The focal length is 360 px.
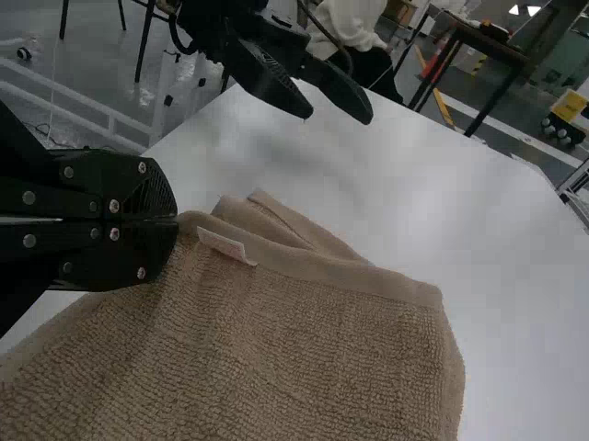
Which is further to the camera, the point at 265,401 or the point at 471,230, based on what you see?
the point at 471,230

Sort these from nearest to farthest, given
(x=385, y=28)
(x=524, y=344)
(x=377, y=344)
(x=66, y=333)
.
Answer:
(x=66, y=333)
(x=377, y=344)
(x=524, y=344)
(x=385, y=28)

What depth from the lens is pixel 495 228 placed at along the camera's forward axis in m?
0.472

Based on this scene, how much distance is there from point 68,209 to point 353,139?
0.443m

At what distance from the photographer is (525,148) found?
4641 mm

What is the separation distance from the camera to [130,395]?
16.1cm

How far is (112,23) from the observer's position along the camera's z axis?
268.3cm

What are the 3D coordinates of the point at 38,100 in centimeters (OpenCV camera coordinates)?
(-107.4, -48.8, 147.9)

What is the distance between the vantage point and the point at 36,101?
4.844 feet

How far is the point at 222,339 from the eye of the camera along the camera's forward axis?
0.627 ft

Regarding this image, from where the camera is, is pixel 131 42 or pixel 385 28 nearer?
pixel 131 42

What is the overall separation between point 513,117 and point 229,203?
708.9 cm

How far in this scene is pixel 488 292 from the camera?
14.08 inches

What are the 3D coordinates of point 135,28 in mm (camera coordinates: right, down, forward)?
(-1247, -1457, 2748)

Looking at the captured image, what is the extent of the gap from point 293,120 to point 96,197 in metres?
0.384

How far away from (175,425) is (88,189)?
10.9 centimetres

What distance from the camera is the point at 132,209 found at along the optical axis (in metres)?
0.145

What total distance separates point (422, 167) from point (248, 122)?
0.877 feet

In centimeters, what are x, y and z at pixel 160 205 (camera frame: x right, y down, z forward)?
(-6.1, -0.6, 16.0)

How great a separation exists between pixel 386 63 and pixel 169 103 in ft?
4.454

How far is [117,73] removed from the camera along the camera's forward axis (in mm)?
2145

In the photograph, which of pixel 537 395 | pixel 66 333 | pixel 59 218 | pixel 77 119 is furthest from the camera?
pixel 77 119

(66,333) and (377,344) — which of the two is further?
(377,344)
